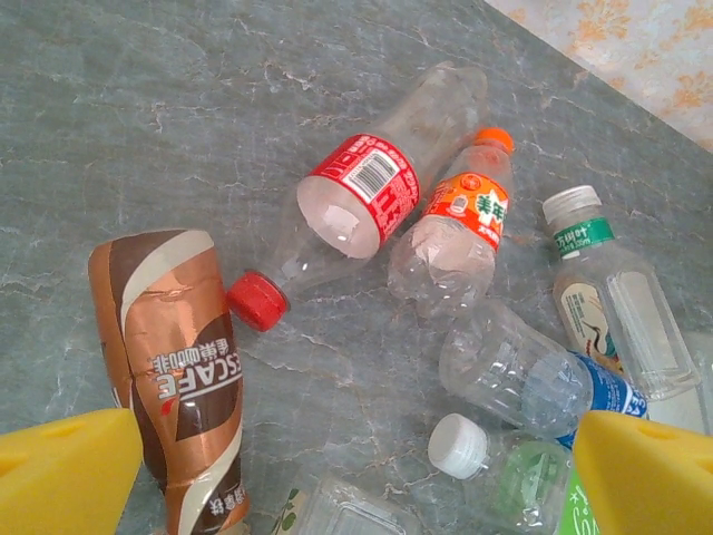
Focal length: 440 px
(1) If this photo were mirrored horizontally, which would appear on the left, the brown coffee bottle at (173, 357) or the red-labelled bottle at (357, 188)?
Solution: the red-labelled bottle
(2) If this photo were printed on clear film and viewed from the front, would the brown coffee bottle at (173, 357) be on the left or right of the red-labelled bottle at (357, 188)?
Solution: left
(3) If the gripper ignored the item closer to the image's bottom edge, which of the red-labelled bottle at (357, 188) or the brown coffee bottle at (173, 357) would it pick?
Solution: the red-labelled bottle
(4) If this photo were flipped upside down, would the red-labelled bottle at (357, 188) appear above the brown coffee bottle at (173, 357)?
Solution: no
